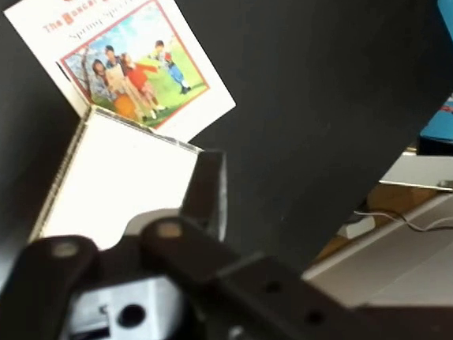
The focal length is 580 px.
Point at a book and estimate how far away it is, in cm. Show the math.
Position in the image: (99, 24)
Edge pixels: (63, 94), (186, 21)
Size in the image = sqrt((186 - 63)^2 + (94 - 21)^2) = 143 px
Actual size ≈ 13.7 cm
Distance from the camera = focal length * actual size / size in the image = 580 * 13.7 / 143 = 55.6 cm
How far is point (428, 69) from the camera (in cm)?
80.7
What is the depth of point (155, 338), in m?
0.12
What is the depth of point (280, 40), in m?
0.65
